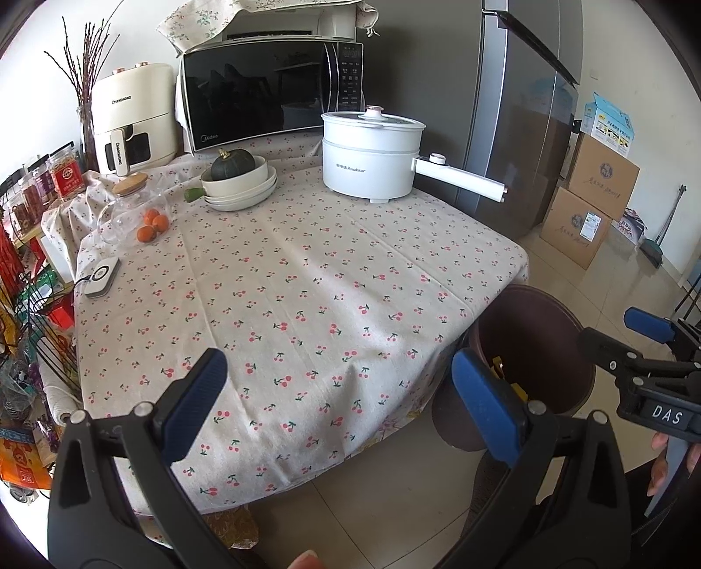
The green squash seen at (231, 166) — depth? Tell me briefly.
Approximately 49.0 centimetres.
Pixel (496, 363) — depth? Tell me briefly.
Approximately 51.5 centimetres.
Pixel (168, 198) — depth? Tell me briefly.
Approximately 52.7 centimetres.
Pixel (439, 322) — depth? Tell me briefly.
Approximately 30.9 centimetres.
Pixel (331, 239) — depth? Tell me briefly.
Approximately 44.7 centimetres.
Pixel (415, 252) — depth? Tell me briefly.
Approximately 42.6 centimetres.
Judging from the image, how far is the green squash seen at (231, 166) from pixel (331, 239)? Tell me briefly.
Approximately 26.8 centimetres.
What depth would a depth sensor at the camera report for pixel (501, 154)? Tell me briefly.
I'd say 55.8 centimetres.
